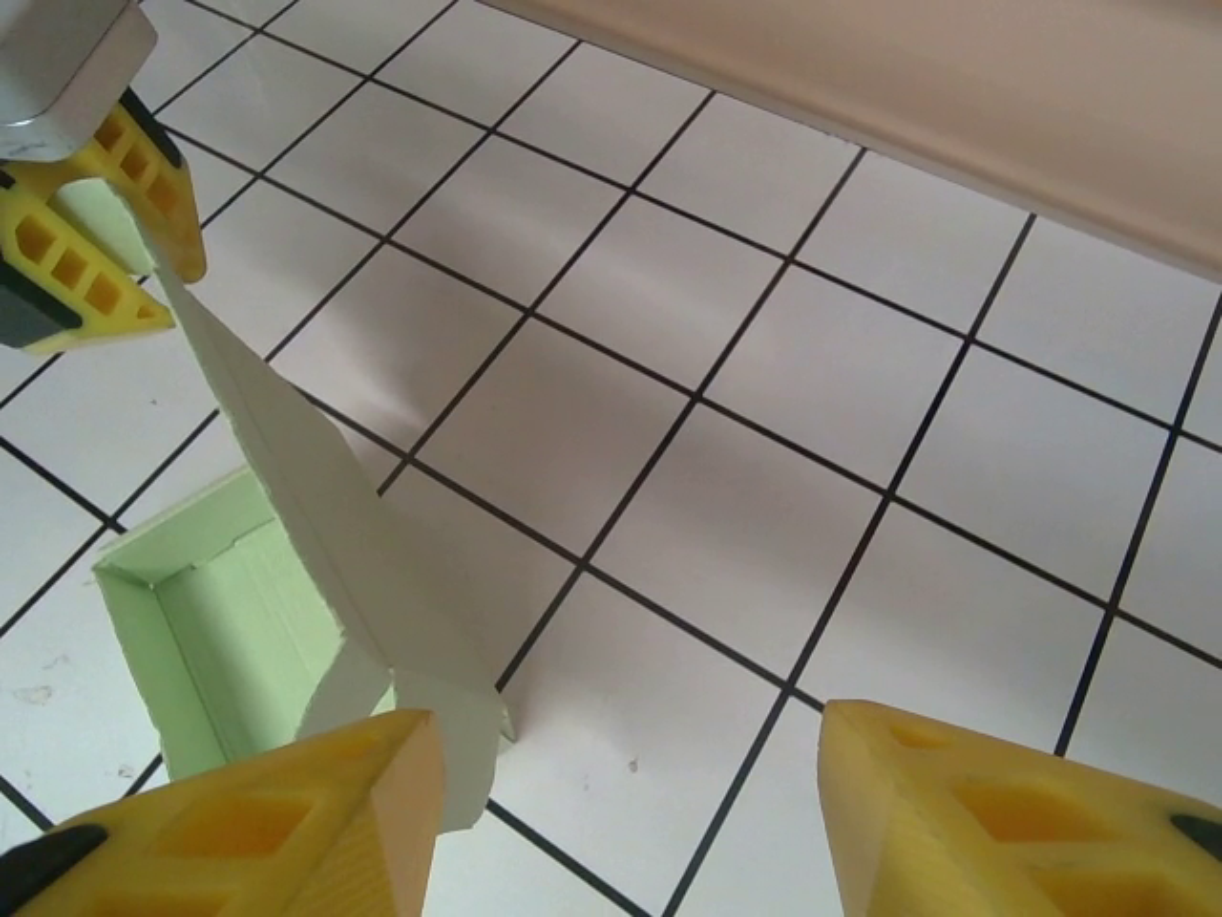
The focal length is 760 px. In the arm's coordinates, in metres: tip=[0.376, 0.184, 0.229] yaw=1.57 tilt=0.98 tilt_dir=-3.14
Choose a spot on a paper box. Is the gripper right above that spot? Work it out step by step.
Paper box: at (273, 619)
Where the gripper would land: (633, 844)
Offset right in the image ≈ -0.154 m
Offset up in the image ≈ 0.089 m
Image right, in the arm's axes = (cos(yaw), sin(yaw)) = (cos(1.57), sin(1.57)) = (0.001, 1.000)
Image up, in the arm's axes = (-sin(yaw), cos(yaw)) = (-1.000, 0.001)
Move = offset right × image right + offset up × image up = -0.154 × (0.001, 1.000) + 0.089 × (-1.000, 0.001) = (-0.089, -0.154) m
New position = tip + move = (0.376, 0.184) + (-0.089, -0.154) = (0.287, 0.030) m
Length of the move = √((-0.089)² + (-0.154)²) = 0.178 m
Lined up (within 0.02 m)? 0.178 ≥ 0.02, so no
